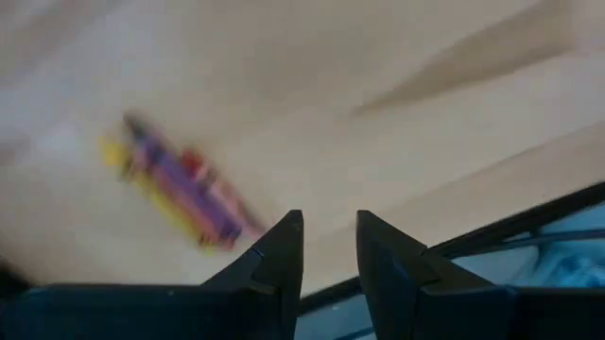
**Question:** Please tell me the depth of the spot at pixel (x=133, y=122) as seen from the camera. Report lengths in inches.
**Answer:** Approximately 6.2 inches

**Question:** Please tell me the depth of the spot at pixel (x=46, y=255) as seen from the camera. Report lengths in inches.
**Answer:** Approximately 7.9 inches

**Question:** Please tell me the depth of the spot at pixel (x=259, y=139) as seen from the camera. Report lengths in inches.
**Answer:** Approximately 6.7 inches

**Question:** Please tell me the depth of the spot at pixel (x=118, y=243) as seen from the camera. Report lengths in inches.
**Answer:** Approximately 7.9 inches

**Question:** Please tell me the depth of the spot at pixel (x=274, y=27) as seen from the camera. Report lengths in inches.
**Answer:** Approximately 5.5 inches

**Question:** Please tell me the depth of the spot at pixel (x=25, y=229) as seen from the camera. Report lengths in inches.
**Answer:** Approximately 7.4 inches

